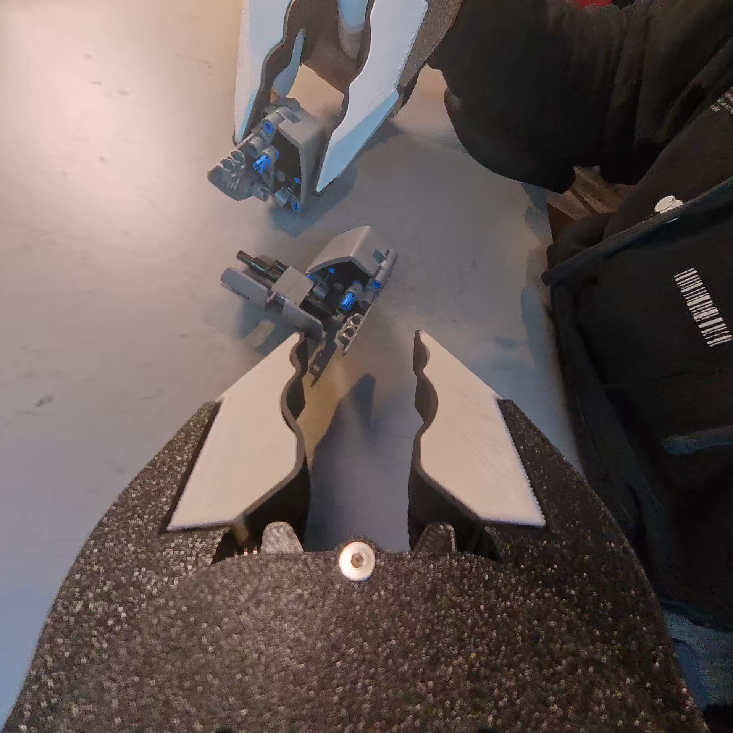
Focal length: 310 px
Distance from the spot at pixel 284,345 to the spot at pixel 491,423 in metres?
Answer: Roughly 0.079 m in a straight line.
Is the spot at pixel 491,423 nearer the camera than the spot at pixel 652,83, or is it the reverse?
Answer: It's the spot at pixel 491,423.
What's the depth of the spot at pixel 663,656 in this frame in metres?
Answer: About 0.045 m from the camera.
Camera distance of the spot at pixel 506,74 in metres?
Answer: 0.269 m from the camera.
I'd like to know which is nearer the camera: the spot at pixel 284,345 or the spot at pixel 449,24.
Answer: The closer one is the spot at pixel 284,345.
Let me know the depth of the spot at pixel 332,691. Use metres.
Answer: 0.039 m, roughly.
